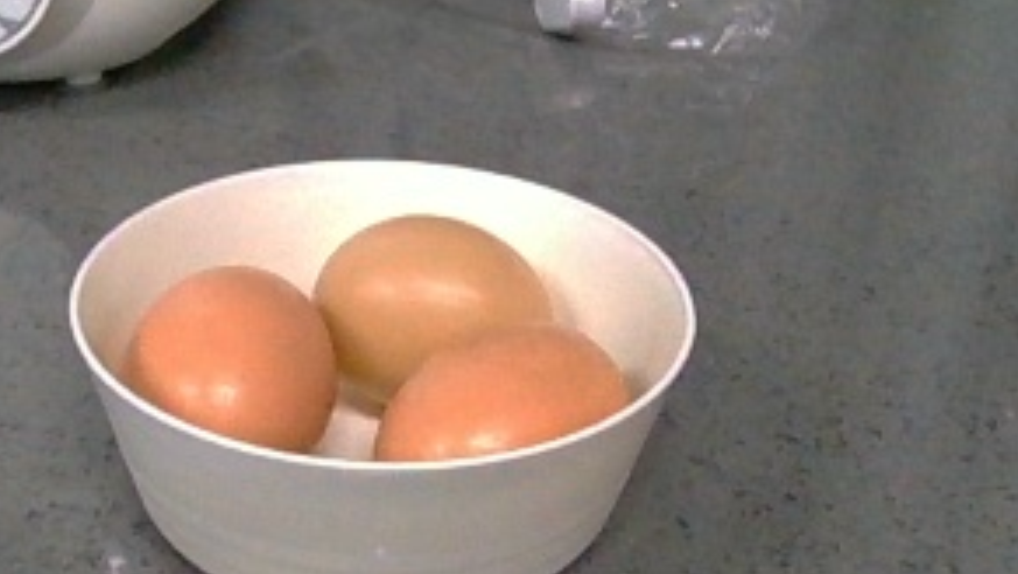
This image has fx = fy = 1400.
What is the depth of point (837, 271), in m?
0.381
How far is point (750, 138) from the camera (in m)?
0.465
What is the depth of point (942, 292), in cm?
37.2
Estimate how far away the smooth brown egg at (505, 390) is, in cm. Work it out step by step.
Physical size ≈ 4.4 cm
Endpoints: (381, 422), (612, 364)
Apparent size = √((612 − 381)² + (422 − 364)²) = 238 px
Distance from the camera = focal length × physical size ÷ apparent size = 1400 × 4.4 ÷ 238 = 25.9 cm
